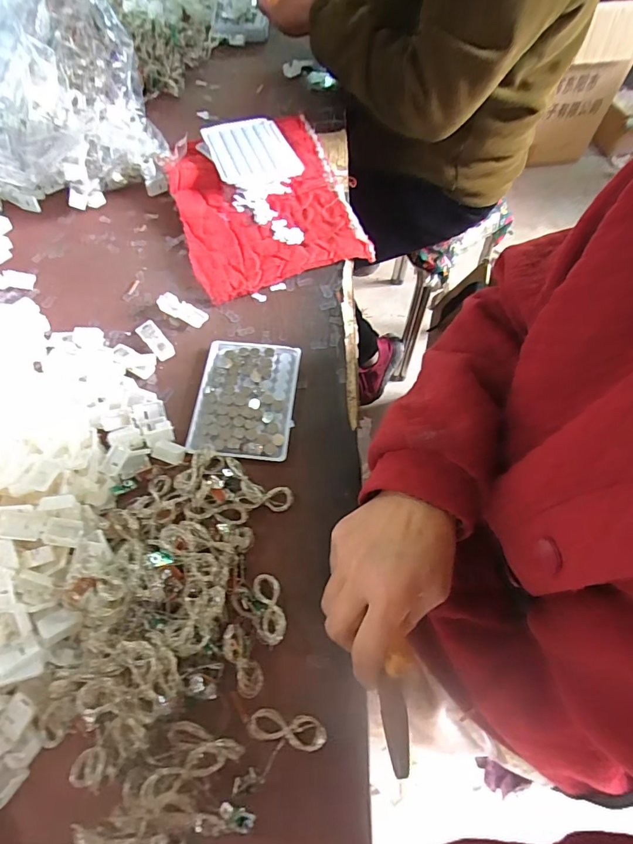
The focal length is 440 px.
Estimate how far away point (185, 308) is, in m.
0.47
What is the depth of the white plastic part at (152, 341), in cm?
46.7
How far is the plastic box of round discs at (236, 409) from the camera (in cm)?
43.3
